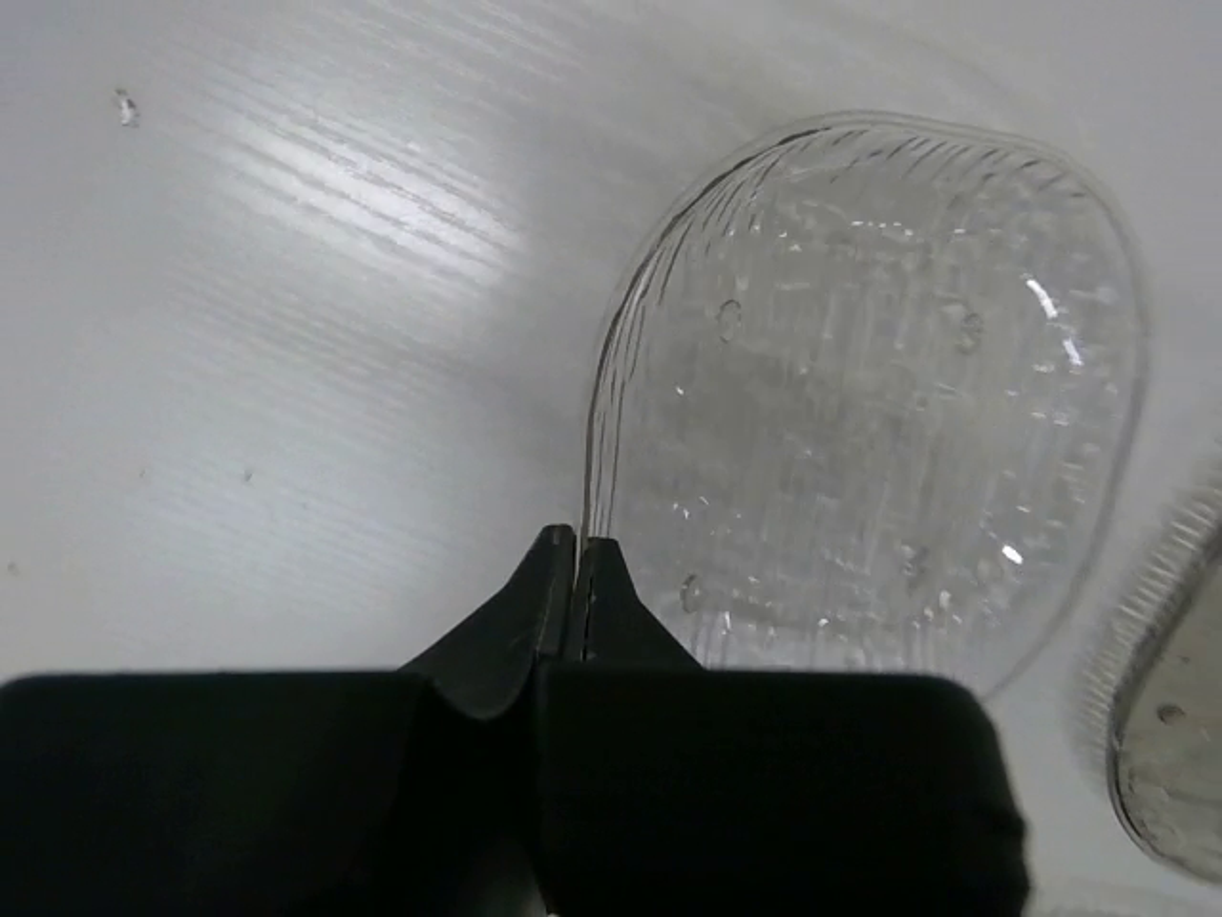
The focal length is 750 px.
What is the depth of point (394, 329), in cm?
17.3
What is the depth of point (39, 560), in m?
0.185
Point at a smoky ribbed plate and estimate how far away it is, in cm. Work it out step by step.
Pixel: (871, 367)
Edges: (599, 362), (1129, 437)
Size in pixels = √((1129 - 599)² + (437 - 362)²) = 535 px
True size ≈ 13.8 cm
Depth = focal length · true size / size in pixels = 750 · 13.8 / 535 = 19.3 cm
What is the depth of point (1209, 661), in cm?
21.5
